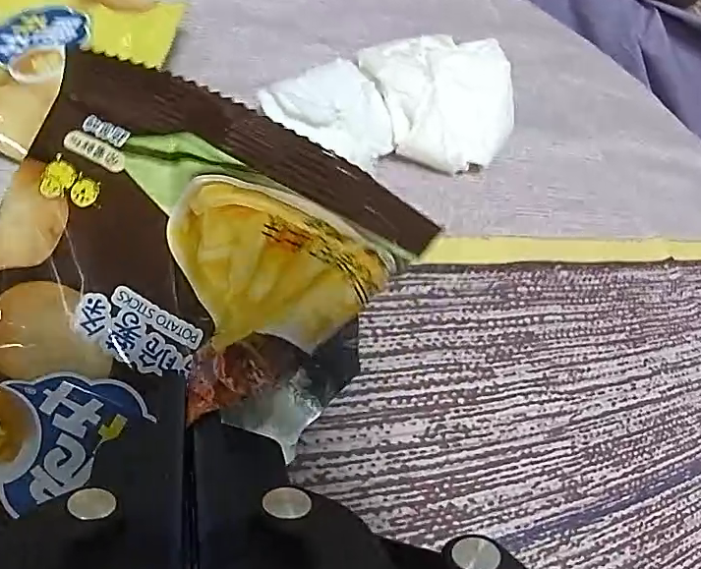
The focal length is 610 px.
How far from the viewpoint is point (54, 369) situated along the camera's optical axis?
0.104 m

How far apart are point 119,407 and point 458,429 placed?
0.089 meters

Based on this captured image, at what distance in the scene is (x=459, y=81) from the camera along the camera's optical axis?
21.9cm

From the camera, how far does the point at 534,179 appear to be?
0.773ft

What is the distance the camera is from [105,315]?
0.109m

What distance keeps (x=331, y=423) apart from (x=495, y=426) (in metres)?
0.047

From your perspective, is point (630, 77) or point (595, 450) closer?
point (595, 450)

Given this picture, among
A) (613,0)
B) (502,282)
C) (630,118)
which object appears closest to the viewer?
(502,282)

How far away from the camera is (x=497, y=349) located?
176 millimetres

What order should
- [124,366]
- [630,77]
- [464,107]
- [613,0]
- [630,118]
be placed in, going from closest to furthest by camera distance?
[124,366], [464,107], [630,118], [630,77], [613,0]

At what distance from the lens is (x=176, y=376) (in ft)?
0.357

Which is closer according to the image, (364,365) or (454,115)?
(364,365)

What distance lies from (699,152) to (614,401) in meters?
0.229

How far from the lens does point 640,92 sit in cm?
34.6

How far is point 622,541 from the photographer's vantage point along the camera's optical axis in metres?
0.152

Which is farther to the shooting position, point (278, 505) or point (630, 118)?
point (630, 118)

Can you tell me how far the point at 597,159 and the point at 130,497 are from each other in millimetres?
256

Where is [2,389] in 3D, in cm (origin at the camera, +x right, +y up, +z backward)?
(-6.5, -2.2, -10.1)

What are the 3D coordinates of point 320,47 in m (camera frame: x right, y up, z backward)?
(-0.010, 0.098, -0.240)

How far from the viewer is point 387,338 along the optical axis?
0.164 metres

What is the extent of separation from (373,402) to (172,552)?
86 millimetres

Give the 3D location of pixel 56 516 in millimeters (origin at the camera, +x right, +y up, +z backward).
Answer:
(-37, -32, -70)

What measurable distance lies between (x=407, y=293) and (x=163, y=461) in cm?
10.3
